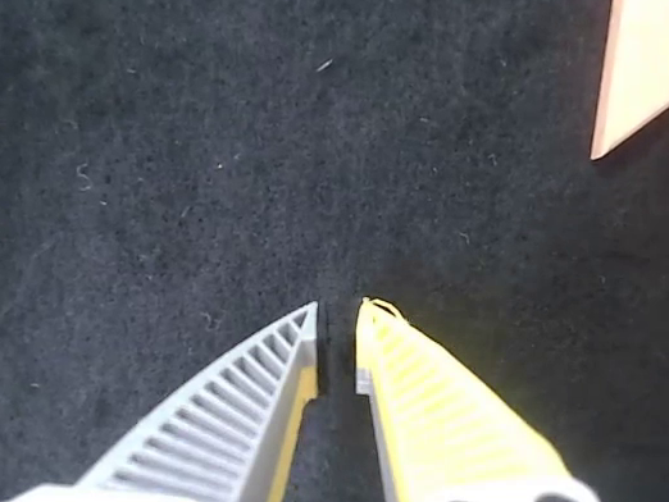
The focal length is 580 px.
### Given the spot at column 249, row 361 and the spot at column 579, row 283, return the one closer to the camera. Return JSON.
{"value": "spot at column 249, row 361"}

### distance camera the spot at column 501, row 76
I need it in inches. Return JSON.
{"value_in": 5.2}

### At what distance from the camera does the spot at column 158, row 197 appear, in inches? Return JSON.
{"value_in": 5.5}

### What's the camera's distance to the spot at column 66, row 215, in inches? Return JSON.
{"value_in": 5.6}

